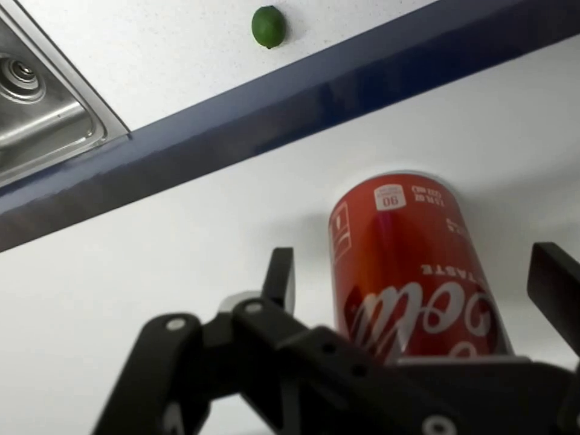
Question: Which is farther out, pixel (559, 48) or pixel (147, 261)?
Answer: Pixel (147, 261)

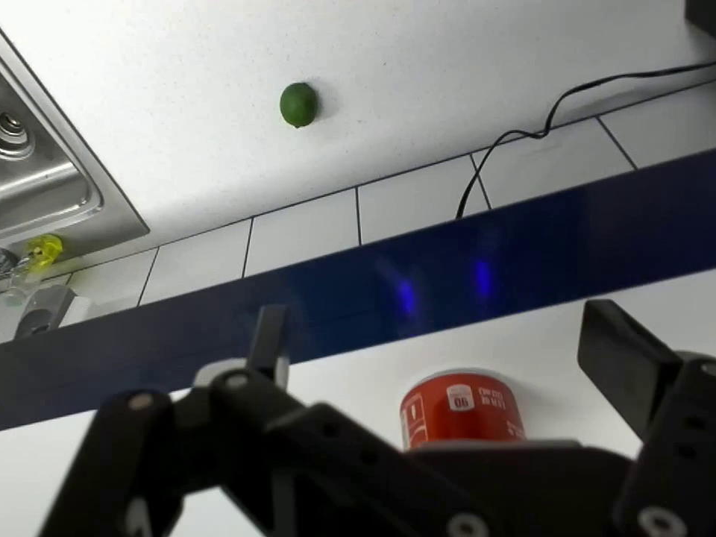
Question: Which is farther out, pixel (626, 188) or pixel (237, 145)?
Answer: Pixel (237, 145)

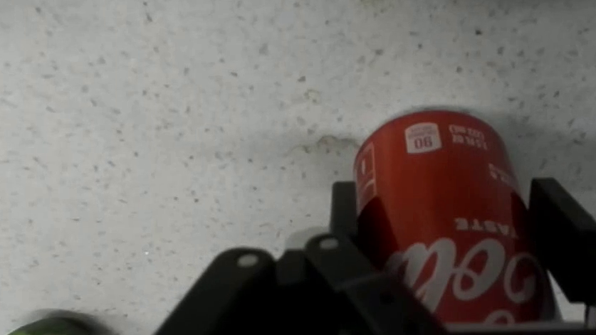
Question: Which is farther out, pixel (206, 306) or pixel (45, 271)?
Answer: Pixel (45, 271)

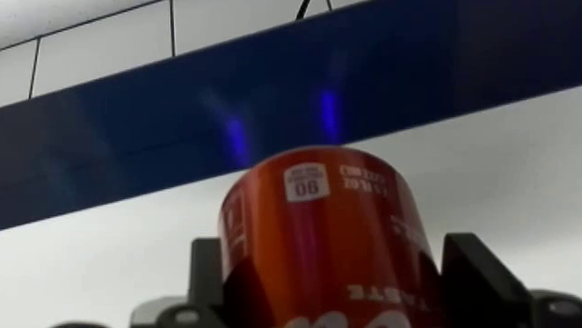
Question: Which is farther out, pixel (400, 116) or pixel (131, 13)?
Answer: Pixel (131, 13)

